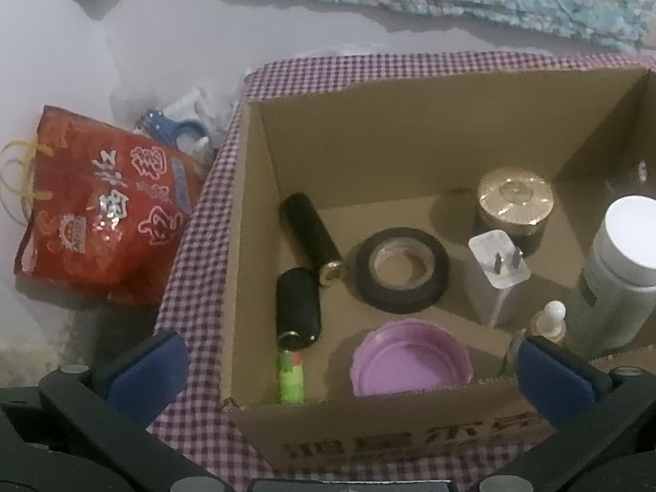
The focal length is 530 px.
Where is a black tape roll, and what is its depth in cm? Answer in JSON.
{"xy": [421, 293], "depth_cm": 34.0}
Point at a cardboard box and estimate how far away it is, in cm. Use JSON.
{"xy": [394, 152], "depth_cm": 38.3}
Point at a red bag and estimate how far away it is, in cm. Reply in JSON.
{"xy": [116, 195], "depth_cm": 73.6}
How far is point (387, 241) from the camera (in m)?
0.370
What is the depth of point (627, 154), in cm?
39.0
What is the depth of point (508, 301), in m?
0.313
